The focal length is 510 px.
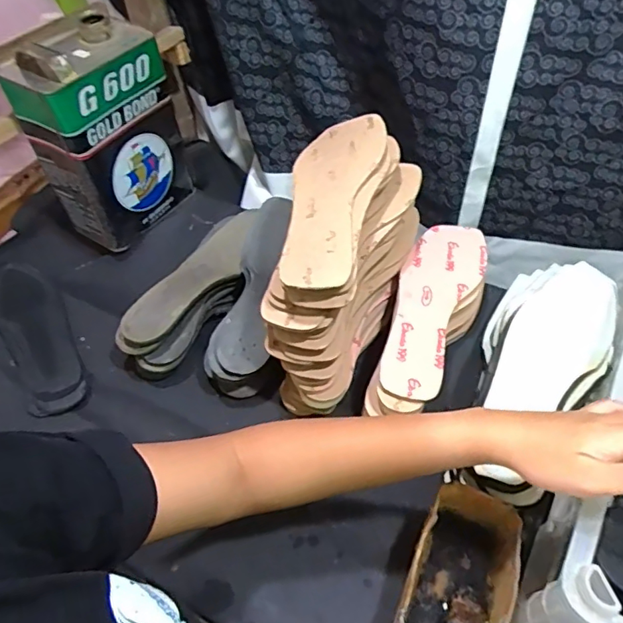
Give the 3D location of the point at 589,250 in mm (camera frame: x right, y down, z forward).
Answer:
(403, -89, 741)

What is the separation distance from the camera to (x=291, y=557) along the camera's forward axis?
45.8 cm

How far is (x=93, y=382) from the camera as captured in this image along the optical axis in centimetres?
56.9

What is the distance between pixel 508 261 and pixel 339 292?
463 mm

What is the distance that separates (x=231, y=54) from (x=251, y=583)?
0.65 metres

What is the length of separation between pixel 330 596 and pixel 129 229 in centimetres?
50.3

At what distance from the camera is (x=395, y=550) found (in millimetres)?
460

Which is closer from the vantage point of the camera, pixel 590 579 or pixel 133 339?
pixel 590 579

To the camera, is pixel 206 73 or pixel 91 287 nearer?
pixel 91 287

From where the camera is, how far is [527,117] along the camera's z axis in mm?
637

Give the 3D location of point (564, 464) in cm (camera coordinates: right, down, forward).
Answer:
(15.5, 9.4, 31.8)

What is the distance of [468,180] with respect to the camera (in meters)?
0.71

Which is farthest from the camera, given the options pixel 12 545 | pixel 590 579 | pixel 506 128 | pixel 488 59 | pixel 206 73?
pixel 206 73

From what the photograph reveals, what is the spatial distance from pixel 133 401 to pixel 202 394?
3.06 inches

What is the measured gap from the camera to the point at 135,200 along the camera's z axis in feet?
2.19

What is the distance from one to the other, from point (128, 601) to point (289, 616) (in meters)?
0.22

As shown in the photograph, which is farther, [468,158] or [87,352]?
[468,158]

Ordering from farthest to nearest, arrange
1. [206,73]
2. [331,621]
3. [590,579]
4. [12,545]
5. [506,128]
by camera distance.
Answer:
[206,73], [506,128], [331,621], [590,579], [12,545]

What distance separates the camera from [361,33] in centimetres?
72.0

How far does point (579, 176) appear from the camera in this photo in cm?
67.5

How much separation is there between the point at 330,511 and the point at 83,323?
36.8 centimetres

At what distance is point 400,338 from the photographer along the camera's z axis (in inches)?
20.51

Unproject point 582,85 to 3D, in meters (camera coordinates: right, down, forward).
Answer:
(0.320, -0.267, 0.596)
